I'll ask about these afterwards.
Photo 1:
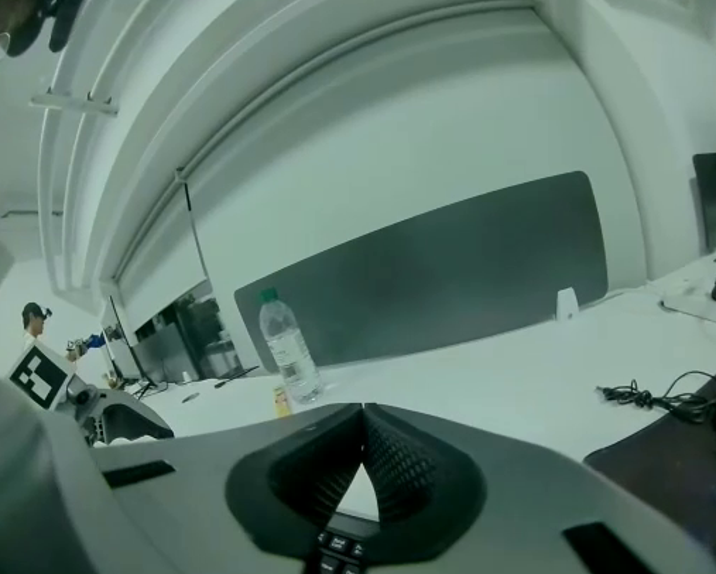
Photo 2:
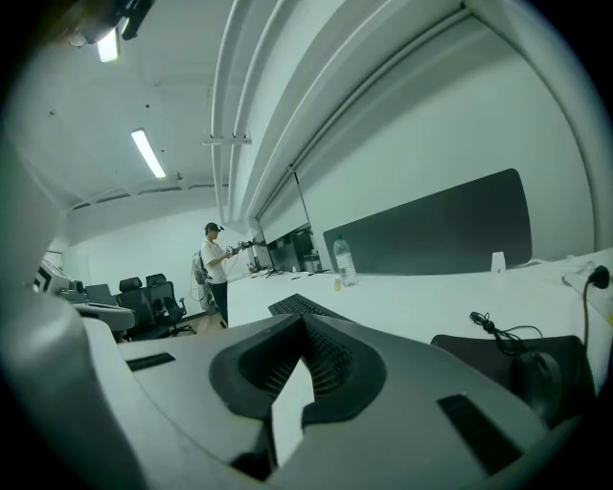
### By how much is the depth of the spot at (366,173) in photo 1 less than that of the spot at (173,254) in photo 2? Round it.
212 centimetres.

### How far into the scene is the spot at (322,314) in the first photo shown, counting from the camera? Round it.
44 centimetres.

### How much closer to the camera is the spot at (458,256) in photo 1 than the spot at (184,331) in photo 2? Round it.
170 centimetres.

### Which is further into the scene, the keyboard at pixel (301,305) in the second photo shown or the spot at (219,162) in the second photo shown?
The spot at (219,162) in the second photo shown.

